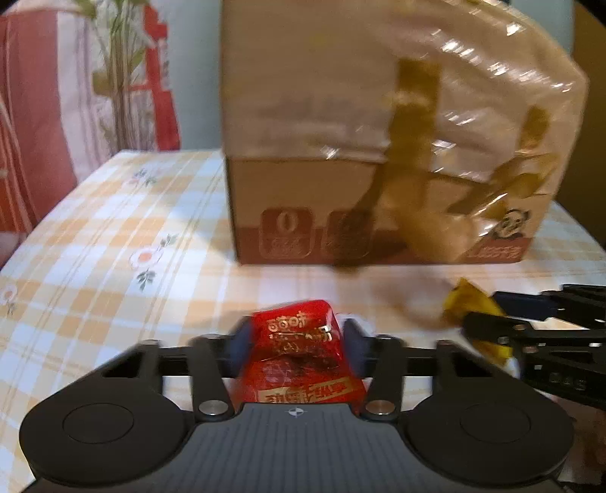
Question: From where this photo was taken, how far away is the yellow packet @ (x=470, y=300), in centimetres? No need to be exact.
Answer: About 17cm.

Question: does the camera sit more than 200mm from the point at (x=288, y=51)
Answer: no

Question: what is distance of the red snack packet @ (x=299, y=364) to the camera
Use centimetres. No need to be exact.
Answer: Close to 13cm.

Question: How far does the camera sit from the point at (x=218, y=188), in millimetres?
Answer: Approximately 317mm.

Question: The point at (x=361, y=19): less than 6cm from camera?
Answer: no

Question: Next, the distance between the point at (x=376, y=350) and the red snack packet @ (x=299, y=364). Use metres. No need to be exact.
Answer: Around 0.05m, point to point.

